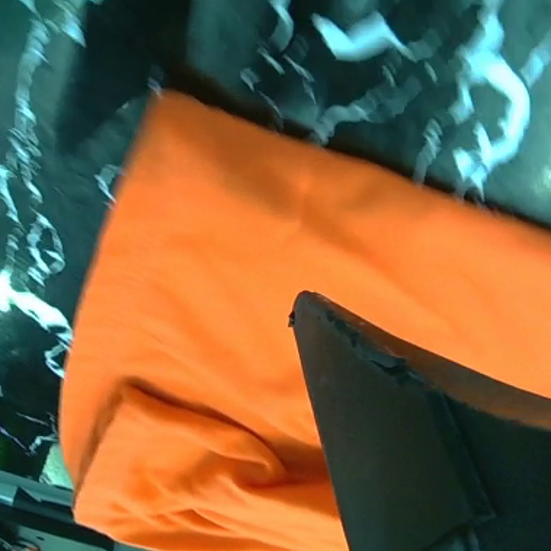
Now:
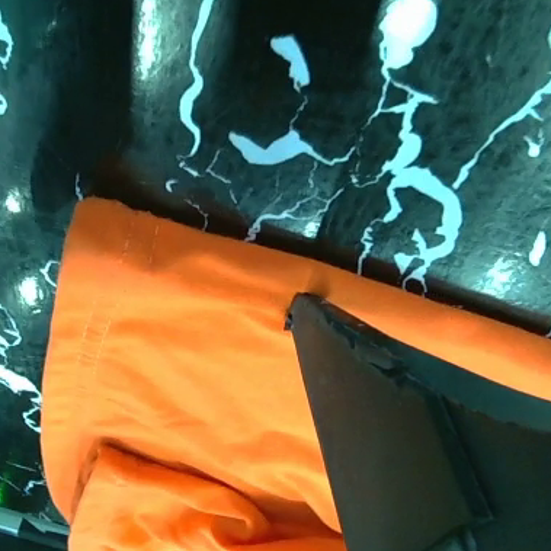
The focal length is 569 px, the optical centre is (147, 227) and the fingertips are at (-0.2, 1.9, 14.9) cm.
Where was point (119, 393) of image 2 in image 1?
[156, 322]
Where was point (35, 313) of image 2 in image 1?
[85, 229]
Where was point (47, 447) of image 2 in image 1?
[68, 388]
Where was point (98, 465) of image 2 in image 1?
[119, 409]
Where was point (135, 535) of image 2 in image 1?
[146, 489]
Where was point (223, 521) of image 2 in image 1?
[242, 464]
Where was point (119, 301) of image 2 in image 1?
[172, 221]
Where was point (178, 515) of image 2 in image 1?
[194, 463]
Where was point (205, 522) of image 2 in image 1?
[224, 466]
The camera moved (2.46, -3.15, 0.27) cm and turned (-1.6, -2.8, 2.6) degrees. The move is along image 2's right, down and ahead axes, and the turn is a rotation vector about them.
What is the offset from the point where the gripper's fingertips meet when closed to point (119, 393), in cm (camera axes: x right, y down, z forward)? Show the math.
Match in image 1: (156, 322)
Lens distortion: small
Corrected for the turn = (156, 322) rotated by (1.6, 2.8, -2.6) degrees = (188, 305)
Parallax in y = 305 − 393 = -88 px
Pixels from centre = 305 − 227 = 78 px
Depth = (focal length × move down − pixels from centre × move ahead) ÷ parallax = (569 × (-3.15) − 78 × 0.27) ÷ (-88) = (-1792.35 − 21.06) ÷ (-88) = -1813.41 ÷ (-88) = 20.6 cm
Right of the camera = (x − centre x) × depth ÷ focal length = (119 − 147) × 20.6 ÷ 569 = -1.0 cm
Down from the camera = (y − centre y) × depth ÷ focal length = (393 − 227) × 20.6 ÷ 569 = 6.0 cm
Offset = (right, down, depth) − fingertips = (-1.0, 6.0, 20.6) − (-0.2, 1.9, 14.9) = (-0.8, 4.1, 5.7) cm
Between the fingers? no
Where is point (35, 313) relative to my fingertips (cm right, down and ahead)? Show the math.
Match in image 1: (85, 229)
Lens distortion: small
Corrected for the turn = (85, 229) rotated by (1.6, 2.8, -2.6) degrees = (113, 215)
Parallax in y = 215 − 313 = -98 px
Pixels from centre = 215 − 227 = -12 px
Depth = (focal length × move down − pixels from centre × move ahead) ÷ parallax = (569 × (-3.15) − (-12) × 0.27) ÷ (-98) = (-1792.35 − (-3.24)) ÷ (-98) = -1789.11 ÷ (-98) = 18.3 cm
Right of the camera = (x − centre x) × depth ÷ focal length = (35 − 147) × 18.3 ÷ 569 = -3.6 cm
Down from the camera = (y − centre y) × depth ÷ focal length = (313 − 227) × 18.3 ÷ 569 = 2.8 cm
Offset = (right, down, depth) − fingertips = (-3.6, 2.8, 18.3) − (-0.2, 1.9, 14.9) = (-3.4, 0.9, 3.4) cm
Between the fingers? no
